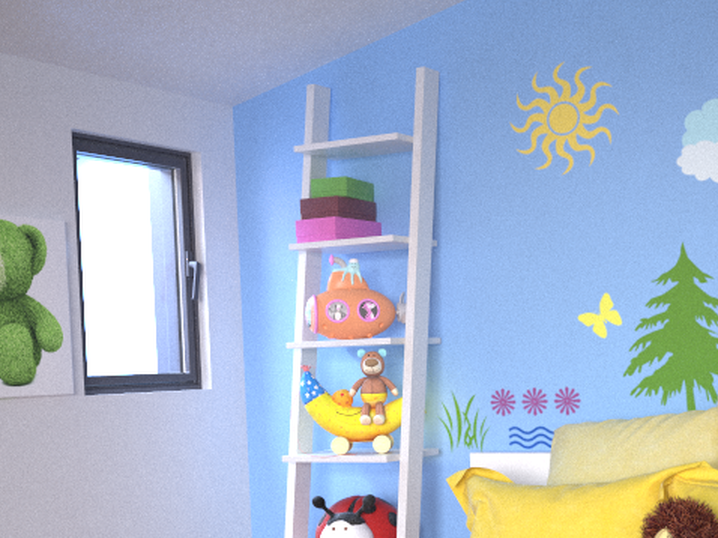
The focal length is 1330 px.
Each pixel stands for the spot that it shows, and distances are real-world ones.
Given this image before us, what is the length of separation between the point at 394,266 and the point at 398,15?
0.68 m

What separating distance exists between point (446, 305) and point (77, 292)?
3.20 feet

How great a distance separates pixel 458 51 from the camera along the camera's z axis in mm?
3711

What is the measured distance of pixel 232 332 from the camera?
4.06 m

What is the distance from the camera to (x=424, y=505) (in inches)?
146

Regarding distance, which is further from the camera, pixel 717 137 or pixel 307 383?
pixel 307 383

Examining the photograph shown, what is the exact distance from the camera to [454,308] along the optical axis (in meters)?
3.68

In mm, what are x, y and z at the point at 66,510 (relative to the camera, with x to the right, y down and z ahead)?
(-744, 619, 3465)

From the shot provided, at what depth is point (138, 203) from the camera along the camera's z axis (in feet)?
12.7

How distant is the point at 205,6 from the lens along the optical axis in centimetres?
341

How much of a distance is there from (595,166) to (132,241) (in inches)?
51.5

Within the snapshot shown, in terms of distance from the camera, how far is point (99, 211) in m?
3.74

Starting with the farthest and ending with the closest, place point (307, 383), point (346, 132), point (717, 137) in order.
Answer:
point (346, 132)
point (307, 383)
point (717, 137)

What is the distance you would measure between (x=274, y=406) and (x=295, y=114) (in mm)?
860

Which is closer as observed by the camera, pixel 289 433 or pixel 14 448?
pixel 14 448

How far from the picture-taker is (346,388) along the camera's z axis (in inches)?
153

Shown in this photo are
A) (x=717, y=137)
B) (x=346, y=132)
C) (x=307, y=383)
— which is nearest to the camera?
(x=717, y=137)

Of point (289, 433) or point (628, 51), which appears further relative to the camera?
point (289, 433)

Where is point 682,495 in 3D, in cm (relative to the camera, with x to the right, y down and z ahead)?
(67, 46, 267)

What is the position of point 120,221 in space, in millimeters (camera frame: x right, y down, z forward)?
(-648, -123, 3804)

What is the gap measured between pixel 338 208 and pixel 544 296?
61 centimetres

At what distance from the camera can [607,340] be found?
11.2 ft

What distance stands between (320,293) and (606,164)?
838 millimetres
